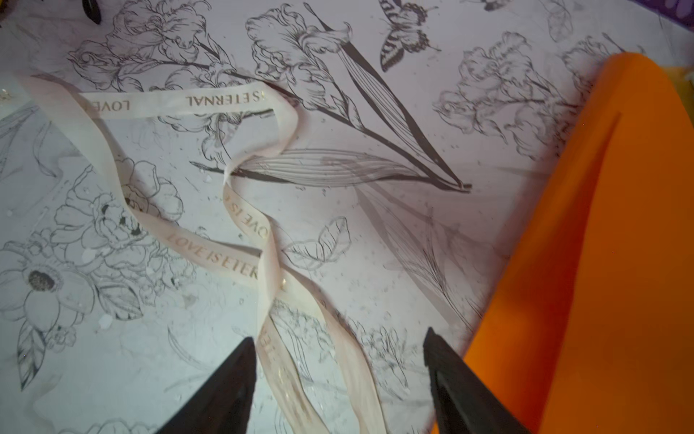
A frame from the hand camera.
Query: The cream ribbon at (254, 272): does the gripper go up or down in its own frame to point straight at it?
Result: down
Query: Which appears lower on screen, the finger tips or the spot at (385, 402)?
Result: the spot at (385, 402)
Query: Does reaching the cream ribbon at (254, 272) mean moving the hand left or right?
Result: left
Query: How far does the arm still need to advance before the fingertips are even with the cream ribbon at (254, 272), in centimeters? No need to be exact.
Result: 12
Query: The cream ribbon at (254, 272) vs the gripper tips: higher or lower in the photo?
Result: higher
